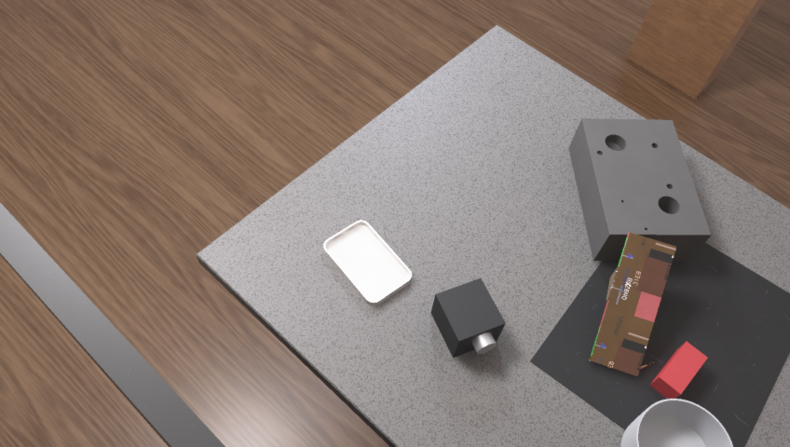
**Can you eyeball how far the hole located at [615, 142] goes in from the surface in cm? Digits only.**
1.9

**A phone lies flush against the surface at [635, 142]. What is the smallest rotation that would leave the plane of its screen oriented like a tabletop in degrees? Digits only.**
0

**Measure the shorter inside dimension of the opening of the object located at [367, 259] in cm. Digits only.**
7.5

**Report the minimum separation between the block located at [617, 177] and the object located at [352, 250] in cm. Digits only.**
28.1

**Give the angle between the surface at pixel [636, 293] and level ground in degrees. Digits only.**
29

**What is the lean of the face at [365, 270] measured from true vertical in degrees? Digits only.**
90

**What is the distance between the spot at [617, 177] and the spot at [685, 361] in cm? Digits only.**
28.4

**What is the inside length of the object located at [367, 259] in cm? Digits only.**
12.2

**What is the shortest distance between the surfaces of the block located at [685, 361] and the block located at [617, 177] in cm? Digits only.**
14.5

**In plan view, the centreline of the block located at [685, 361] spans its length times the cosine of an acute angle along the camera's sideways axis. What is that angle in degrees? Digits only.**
46

